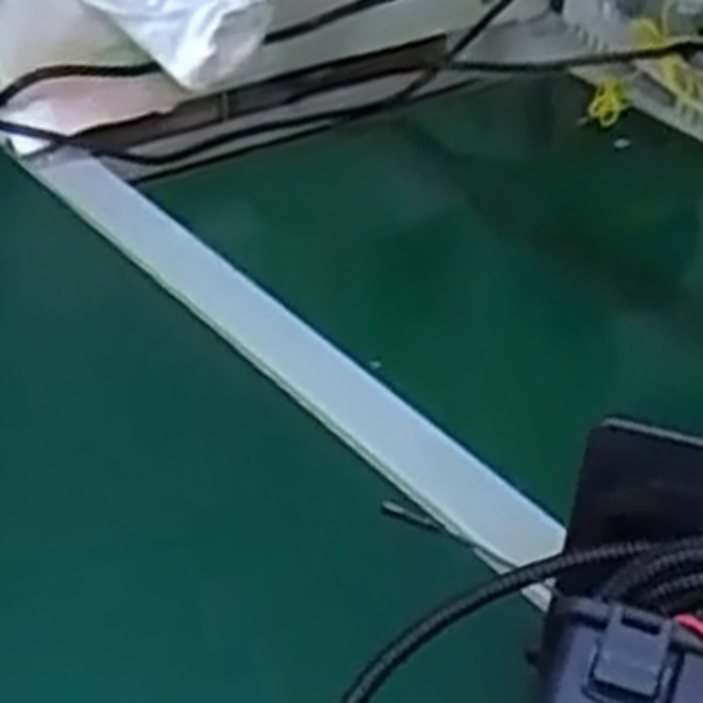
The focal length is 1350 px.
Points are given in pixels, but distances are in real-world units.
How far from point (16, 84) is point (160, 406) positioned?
0.850 ft

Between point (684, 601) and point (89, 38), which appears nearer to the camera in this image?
point (684, 601)

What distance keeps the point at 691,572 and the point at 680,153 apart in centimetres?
60.3

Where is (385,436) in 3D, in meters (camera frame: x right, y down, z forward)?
(0.018, 0.046, 0.726)

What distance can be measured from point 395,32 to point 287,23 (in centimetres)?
12.1

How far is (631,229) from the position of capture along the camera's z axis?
39.96 inches

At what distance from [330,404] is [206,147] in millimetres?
301

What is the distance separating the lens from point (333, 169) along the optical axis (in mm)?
1012

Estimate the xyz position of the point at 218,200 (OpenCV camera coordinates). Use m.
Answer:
(-0.095, -0.108, 0.992)

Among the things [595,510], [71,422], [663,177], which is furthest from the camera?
[663,177]

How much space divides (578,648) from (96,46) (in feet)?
1.891

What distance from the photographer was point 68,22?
84.7 centimetres

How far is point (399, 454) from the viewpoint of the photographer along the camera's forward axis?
2.363 ft

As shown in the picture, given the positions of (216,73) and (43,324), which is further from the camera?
(216,73)

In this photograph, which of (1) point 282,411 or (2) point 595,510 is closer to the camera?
(2) point 595,510

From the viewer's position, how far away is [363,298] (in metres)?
1.091

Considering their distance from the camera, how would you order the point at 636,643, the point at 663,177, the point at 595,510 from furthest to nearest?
the point at 663,177 > the point at 595,510 > the point at 636,643

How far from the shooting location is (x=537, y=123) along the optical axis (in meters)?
1.054

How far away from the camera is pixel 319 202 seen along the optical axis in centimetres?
103.0

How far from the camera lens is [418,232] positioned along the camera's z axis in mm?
1080

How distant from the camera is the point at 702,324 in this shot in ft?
3.349

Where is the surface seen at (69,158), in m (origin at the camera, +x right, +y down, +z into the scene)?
(-0.180, -0.123, 0.887)

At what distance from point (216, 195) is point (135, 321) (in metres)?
0.254
